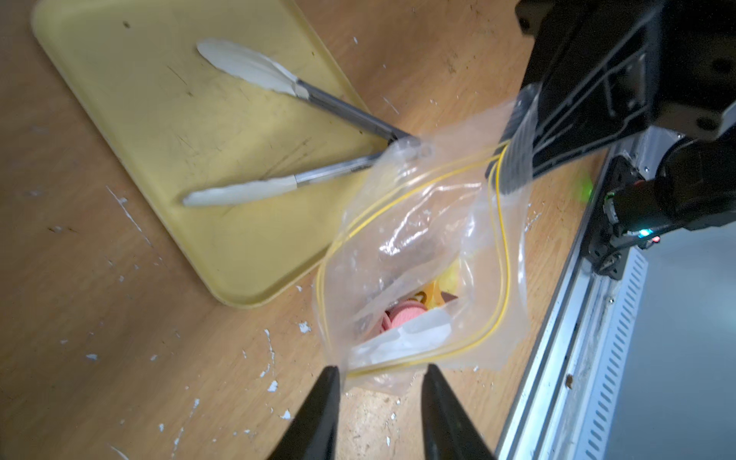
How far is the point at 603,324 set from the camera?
34.3cm

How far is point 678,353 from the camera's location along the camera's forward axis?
374 mm

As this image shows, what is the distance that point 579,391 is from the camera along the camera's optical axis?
1.019 ft

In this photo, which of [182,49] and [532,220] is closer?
[182,49]

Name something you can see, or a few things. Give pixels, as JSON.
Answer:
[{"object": "brown star point", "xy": [449, 296]}]

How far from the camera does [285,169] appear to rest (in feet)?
0.855

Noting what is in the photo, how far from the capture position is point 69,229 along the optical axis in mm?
200

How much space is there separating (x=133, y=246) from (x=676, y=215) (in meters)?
0.577

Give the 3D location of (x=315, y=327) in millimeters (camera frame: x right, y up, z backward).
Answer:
(-55, -83, -239)

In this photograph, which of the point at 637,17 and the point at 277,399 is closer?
the point at 637,17

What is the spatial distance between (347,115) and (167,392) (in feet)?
0.908

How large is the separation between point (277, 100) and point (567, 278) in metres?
0.418

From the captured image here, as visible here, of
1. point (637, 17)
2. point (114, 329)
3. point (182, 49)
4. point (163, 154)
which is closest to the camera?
point (637, 17)

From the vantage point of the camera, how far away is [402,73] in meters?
0.338

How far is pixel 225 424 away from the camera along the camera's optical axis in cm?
20.4

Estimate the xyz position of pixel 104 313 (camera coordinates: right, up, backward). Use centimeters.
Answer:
(-20.7, -5.8, -19.6)

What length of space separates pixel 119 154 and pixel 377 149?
0.767 ft

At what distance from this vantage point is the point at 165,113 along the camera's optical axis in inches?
9.31
